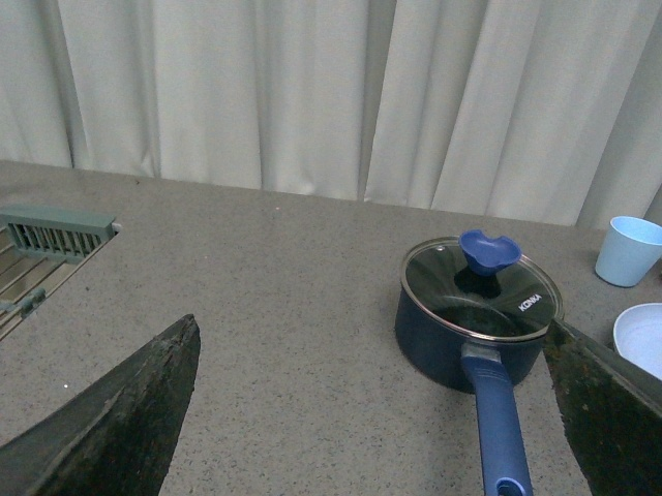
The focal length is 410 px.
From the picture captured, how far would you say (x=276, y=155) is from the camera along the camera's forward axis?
29.39 inches

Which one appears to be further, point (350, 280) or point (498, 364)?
point (350, 280)

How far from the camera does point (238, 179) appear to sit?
0.779 metres

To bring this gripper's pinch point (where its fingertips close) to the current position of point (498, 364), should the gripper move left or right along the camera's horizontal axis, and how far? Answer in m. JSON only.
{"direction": "right", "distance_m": 0.134}

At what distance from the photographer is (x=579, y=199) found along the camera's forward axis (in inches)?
28.59

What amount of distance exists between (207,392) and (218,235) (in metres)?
0.298

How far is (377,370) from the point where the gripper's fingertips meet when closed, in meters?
0.353

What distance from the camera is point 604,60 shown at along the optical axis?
0.589 m

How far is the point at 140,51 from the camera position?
694 mm

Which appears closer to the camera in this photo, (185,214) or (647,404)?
(647,404)

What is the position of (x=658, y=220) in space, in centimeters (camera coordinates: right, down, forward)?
(58.2, -6.1, 72.5)

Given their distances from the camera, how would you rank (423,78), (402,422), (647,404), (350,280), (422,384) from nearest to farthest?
(647,404) → (402,422) → (422,384) → (350,280) → (423,78)

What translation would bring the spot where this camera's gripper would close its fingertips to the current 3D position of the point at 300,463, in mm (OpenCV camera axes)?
(-36, 158, 246)

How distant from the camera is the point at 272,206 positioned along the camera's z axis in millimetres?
732

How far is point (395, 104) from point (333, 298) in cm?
33.2

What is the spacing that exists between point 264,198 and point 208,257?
0.661 ft

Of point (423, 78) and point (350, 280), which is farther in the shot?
point (423, 78)

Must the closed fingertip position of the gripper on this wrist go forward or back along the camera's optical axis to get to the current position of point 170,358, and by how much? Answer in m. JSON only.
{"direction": "back", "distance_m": 0.020}

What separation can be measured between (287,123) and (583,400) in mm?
688

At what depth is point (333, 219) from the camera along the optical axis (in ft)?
2.314

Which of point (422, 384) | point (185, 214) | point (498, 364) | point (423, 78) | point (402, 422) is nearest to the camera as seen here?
point (498, 364)

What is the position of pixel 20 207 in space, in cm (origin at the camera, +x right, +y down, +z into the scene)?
(-51.6, -7.9, 68.0)

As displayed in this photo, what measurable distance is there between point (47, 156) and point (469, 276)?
2.753 ft

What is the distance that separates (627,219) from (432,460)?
0.485 metres

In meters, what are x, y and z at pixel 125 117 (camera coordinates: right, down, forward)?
(-0.374, -0.252, 0.750)

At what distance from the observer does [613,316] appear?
0.541m

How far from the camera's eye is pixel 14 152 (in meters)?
0.828
